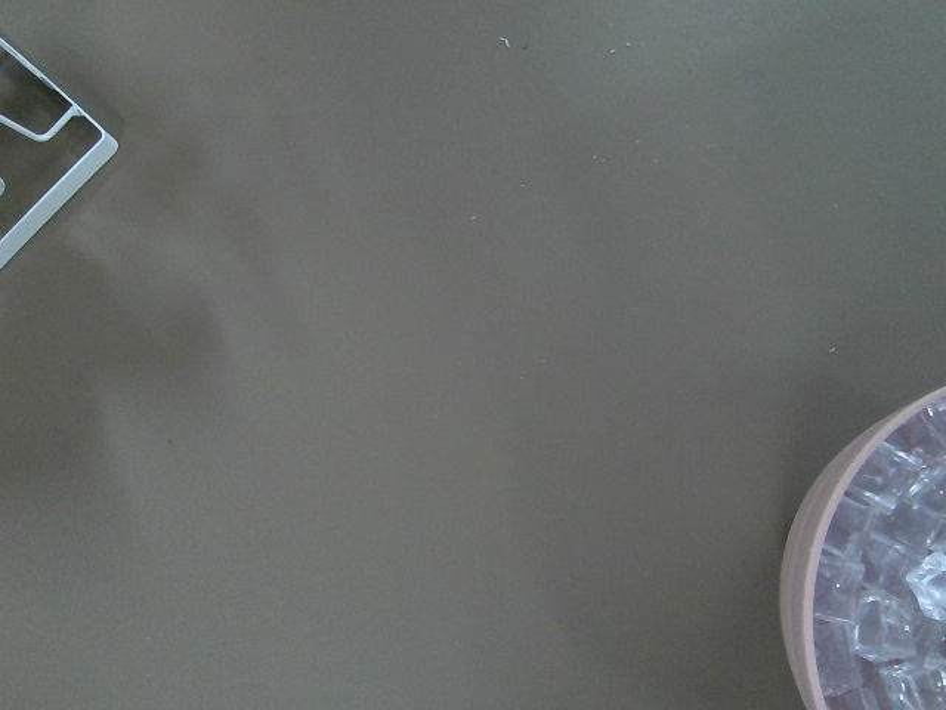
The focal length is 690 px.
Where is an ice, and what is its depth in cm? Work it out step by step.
Location: (927, 580)
Edges: (926, 558), (926, 614)
Apparent size = 614 − 558 = 56 px
True size ≈ 2.3 cm
Distance = focal length × true size / apparent size = 690 × 2.3 / 56 = 28.3 cm
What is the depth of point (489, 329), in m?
0.363
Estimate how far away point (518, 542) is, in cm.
34.7
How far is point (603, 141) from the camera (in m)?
0.377
